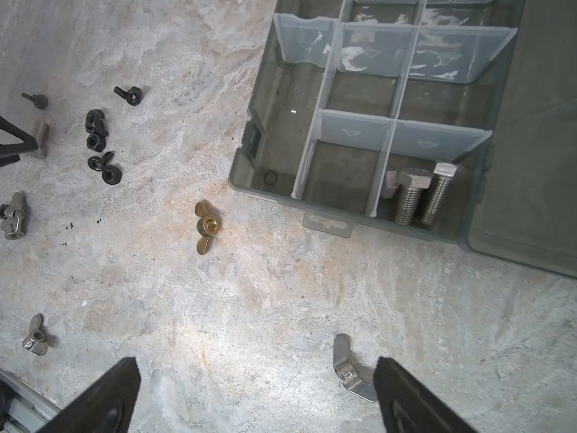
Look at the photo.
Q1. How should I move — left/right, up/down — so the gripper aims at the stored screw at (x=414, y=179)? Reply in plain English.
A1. Move 5.2 inches right and 1.3 inches up to align with the stored screw at (x=414, y=179).

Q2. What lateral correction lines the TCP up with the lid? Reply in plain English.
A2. Approximately 9.5 inches right.

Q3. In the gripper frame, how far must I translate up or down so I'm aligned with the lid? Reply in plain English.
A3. Looks like 0.1 inches up.

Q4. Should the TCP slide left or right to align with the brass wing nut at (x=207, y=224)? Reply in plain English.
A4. That's left.

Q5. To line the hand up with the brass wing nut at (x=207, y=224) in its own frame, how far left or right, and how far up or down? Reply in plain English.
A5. The sideways and vertical offset from the gripper's axis to the brass wing nut at (x=207, y=224) is 2.0 inches left and 1.2 inches down.

